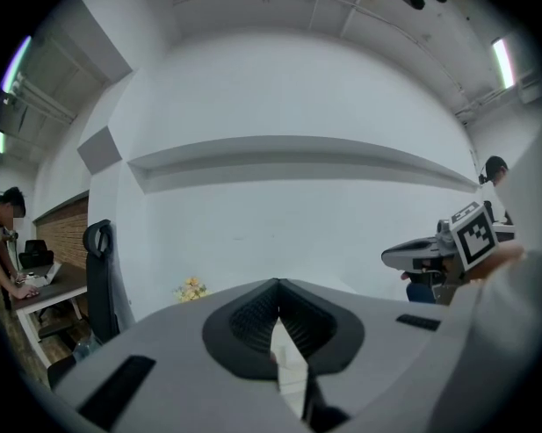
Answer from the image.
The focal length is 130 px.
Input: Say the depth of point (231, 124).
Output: 49.6 centimeters or so.
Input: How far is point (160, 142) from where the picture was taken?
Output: Close to 47.4 centimeters.
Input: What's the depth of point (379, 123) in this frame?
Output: Roughly 53.8 centimeters.
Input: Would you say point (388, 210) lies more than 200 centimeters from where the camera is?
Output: nope
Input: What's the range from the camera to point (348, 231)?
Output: That's 67.5 centimeters.
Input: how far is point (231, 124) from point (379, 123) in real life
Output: My estimate is 81.5 centimeters.
